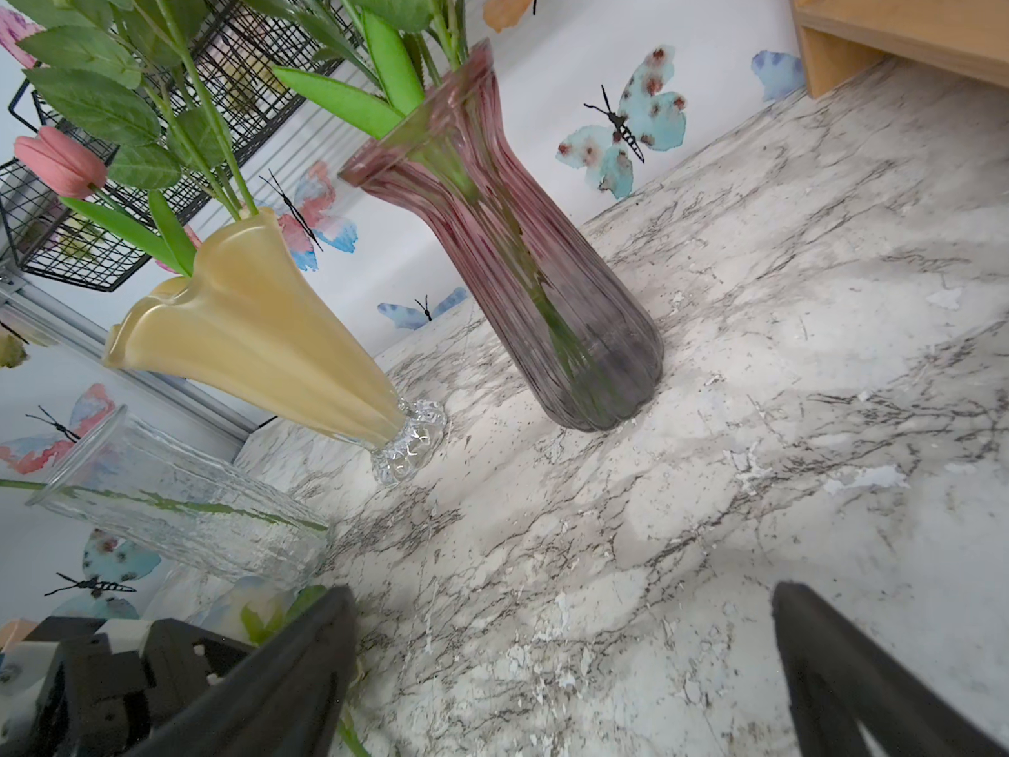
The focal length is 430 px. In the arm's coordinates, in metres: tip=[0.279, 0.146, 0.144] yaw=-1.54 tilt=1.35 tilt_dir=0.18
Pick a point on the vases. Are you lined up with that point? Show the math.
Vases: at (537, 303)
Going straight down, the gripper lands at: (744, 738)
Gap right in the image ≈ -0.034 m
Gap up in the image ≈ 0.175 m
Image right, in the arm's axes = (cos(yaw), sin(yaw)) = (cos(-1.54), sin(-1.54)) = (0.031, -1.000)
Image up, in the arm's axes = (-sin(yaw), cos(yaw)) = (1.000, 0.031)
Move = gap right × image right + gap up × image up = -0.034 × (0.031, -1.000) + 0.175 × (1.000, 0.031) = (0.174, 0.039) m
Target = tip + move = (0.279, 0.146) + (0.174, 0.039) = (0.453, 0.185) m
Length of the move = √(0.174² + 0.039²) = 0.178 m
Lined up (within 0.02 m)? 0.178 ≥ 0.02, so no
